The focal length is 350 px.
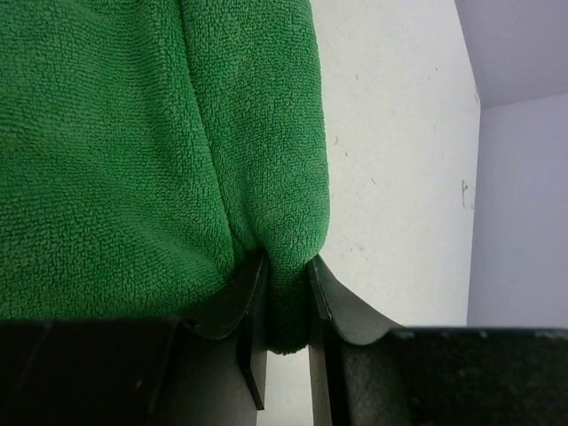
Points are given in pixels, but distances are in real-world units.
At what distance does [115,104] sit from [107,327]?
0.324 ft

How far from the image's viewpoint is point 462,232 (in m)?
0.551

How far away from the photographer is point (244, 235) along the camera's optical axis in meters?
0.142

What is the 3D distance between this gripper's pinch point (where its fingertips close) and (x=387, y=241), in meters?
0.180

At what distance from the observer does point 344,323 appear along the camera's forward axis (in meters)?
0.076

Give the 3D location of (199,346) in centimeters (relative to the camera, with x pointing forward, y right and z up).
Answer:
(4.3, -1.1, -1.6)

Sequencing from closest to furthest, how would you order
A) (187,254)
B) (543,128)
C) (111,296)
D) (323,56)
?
(111,296), (187,254), (323,56), (543,128)

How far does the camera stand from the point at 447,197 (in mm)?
478

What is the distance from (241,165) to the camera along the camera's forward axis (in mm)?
140

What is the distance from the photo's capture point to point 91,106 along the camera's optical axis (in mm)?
105

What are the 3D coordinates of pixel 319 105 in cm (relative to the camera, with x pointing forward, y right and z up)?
(14.8, 1.2, 4.8)

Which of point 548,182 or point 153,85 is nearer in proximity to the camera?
point 153,85

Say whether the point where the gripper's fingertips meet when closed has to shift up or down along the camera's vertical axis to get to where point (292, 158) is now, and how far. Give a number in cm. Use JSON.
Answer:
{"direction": "up", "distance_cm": 4.2}

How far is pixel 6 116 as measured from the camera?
3.46 inches

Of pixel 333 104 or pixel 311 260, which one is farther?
pixel 333 104

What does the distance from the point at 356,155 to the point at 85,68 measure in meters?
0.195

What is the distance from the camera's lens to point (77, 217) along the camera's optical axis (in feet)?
0.317

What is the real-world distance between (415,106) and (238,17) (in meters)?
0.298

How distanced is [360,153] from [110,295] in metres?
0.213

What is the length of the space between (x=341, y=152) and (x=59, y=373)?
0.230m

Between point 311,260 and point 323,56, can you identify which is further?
point 323,56

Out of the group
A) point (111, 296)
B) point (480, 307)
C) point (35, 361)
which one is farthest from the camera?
point (480, 307)

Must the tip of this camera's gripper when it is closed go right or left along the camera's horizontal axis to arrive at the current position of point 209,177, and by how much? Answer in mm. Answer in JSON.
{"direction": "left", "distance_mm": 28}

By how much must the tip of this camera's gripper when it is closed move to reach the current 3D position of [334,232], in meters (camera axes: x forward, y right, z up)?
(0.086, 0.030, 0.009)

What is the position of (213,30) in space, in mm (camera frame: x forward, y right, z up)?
(127, -29, 69)

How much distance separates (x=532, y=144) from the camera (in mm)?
669

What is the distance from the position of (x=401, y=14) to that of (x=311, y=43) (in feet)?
0.884
